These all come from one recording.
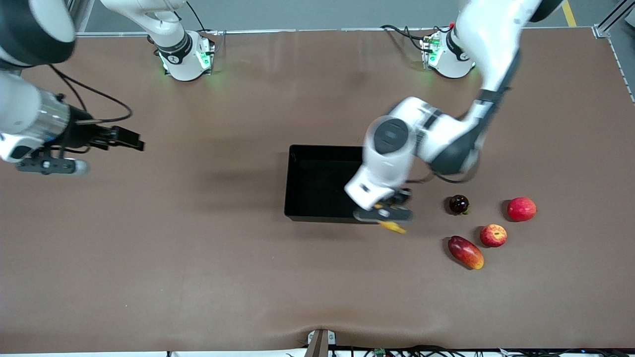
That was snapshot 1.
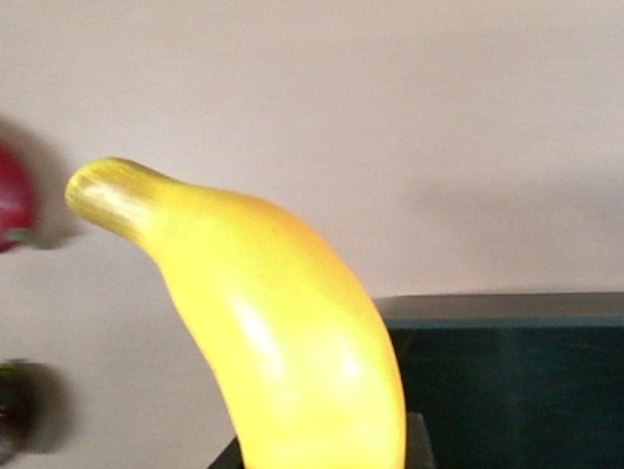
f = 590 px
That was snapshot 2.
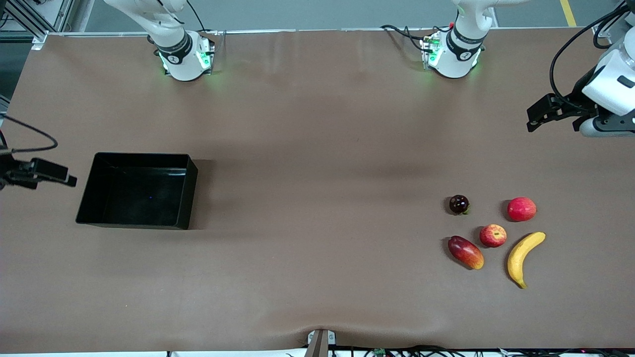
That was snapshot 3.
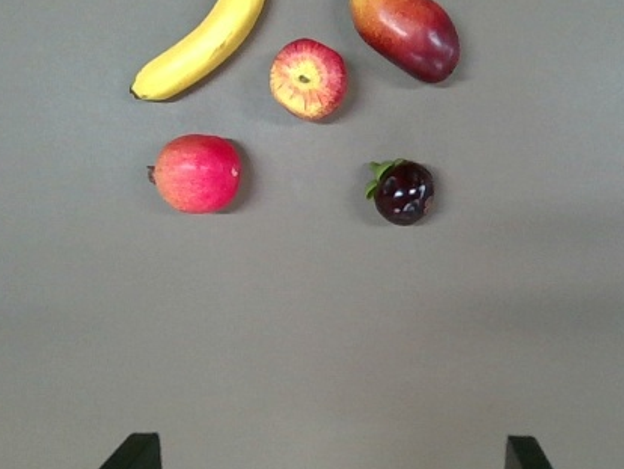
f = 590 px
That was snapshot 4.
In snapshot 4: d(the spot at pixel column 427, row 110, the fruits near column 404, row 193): 97 millimetres
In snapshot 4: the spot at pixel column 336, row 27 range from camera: 574 millimetres
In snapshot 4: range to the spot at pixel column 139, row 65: 604 millimetres
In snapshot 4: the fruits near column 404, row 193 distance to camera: 536 millimetres
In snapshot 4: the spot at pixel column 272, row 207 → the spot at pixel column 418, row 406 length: 263 millimetres
